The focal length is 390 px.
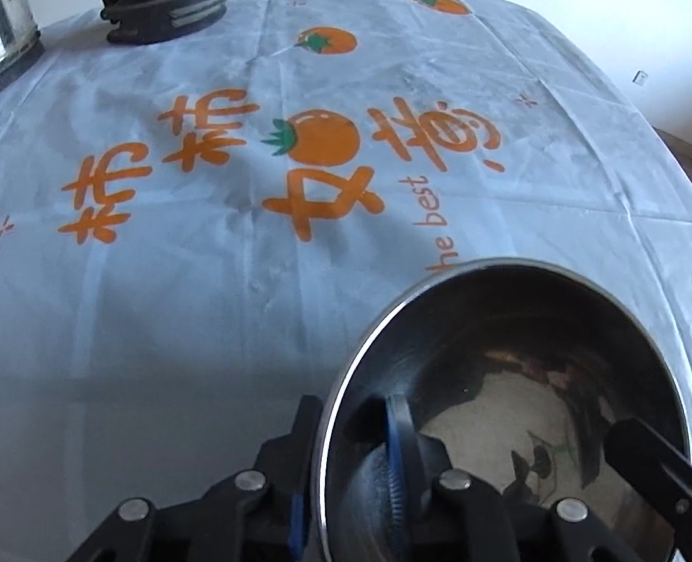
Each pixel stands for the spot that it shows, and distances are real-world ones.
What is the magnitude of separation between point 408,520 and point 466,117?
0.845 ft

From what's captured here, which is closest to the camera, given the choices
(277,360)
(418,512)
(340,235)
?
(418,512)

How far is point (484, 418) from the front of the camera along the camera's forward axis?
5.18 inches

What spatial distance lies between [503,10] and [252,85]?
437 millimetres

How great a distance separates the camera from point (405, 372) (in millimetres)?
121

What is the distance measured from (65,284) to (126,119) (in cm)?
13.2

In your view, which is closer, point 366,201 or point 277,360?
point 277,360

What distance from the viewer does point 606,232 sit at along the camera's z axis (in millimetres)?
211

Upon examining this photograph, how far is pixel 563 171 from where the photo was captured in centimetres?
23.4

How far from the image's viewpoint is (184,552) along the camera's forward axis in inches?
2.34

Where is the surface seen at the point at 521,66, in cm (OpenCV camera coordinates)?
(17.5, -22.2, 31.8)

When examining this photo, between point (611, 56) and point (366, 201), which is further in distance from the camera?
point (611, 56)

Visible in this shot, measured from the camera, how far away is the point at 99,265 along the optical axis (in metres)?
0.164

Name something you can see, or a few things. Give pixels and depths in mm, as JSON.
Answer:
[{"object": "round metal bowl", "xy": [502, 446], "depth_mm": 128}]

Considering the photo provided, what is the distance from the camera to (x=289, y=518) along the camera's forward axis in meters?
0.067

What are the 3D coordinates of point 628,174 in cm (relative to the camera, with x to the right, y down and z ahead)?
(23.6, -9.5, 25.2)

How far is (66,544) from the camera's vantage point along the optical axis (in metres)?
0.098

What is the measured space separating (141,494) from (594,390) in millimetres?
181
